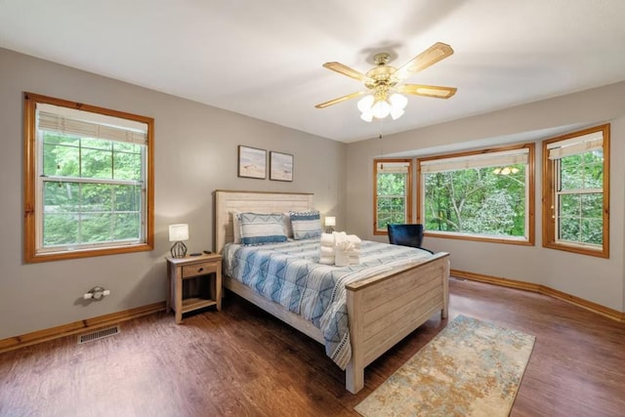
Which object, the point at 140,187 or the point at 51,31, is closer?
the point at 51,31

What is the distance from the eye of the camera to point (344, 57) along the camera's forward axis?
225cm

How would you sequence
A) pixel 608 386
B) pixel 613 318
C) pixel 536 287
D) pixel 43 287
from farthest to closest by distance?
1. pixel 536 287
2. pixel 613 318
3. pixel 43 287
4. pixel 608 386

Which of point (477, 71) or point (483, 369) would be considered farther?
point (477, 71)

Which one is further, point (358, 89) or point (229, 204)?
point (229, 204)

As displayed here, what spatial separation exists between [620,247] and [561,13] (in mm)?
2601

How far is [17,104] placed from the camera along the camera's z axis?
7.27 ft

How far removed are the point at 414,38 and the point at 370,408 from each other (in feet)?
8.54

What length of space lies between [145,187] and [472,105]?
4.14 meters

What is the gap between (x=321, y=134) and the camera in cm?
470

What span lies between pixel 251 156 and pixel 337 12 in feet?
7.80

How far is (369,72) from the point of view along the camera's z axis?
217 centimetres

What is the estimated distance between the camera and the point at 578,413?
5.08 feet

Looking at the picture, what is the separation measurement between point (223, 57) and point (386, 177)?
12.0 feet

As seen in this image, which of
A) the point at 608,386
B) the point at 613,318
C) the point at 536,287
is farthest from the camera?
the point at 536,287

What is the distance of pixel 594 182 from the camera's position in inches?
122

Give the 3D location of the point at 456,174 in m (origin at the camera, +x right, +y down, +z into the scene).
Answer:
(2.54, -0.60, 4.53)

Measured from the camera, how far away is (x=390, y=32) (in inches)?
75.5

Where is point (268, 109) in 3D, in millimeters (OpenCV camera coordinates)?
(-609, -1352, 3520)

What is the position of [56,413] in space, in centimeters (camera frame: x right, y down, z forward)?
(-152, 121, 152)

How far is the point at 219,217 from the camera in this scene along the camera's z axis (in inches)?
132

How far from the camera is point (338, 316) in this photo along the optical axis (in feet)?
5.55

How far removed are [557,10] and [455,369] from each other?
8.45ft
